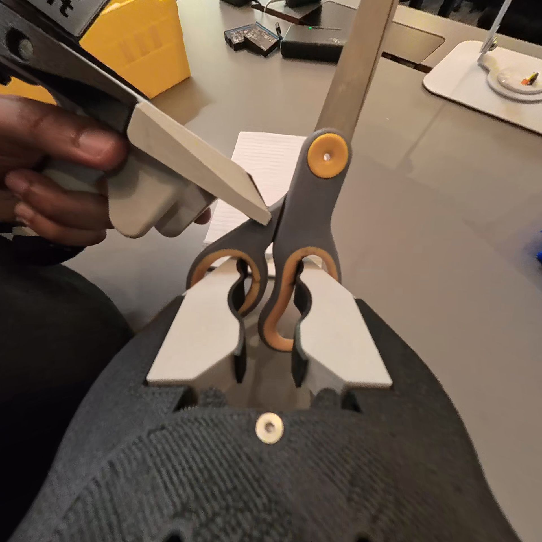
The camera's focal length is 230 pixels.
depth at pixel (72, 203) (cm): 12
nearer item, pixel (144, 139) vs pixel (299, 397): pixel (144, 139)
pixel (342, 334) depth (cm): 8
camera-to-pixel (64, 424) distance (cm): 13
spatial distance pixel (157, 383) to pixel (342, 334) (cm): 6
